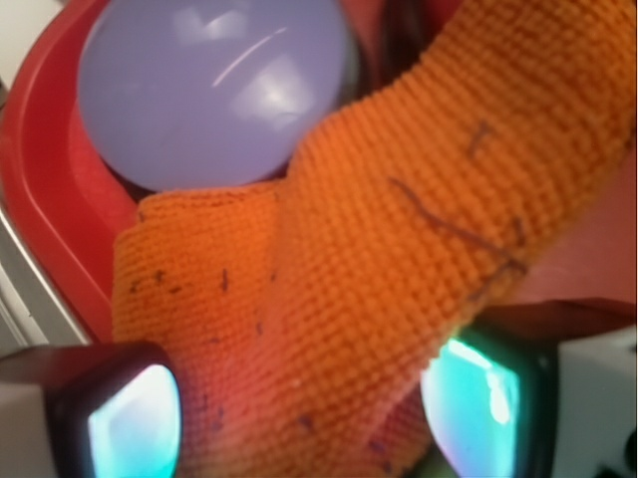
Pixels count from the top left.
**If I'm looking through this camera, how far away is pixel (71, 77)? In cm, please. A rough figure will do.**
11

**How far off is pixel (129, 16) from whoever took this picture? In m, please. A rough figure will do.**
0.08

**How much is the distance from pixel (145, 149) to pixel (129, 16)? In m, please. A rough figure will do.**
0.04

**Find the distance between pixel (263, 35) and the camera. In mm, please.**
75

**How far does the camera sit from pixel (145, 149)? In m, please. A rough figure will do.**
0.08

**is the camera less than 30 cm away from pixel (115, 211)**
Yes.

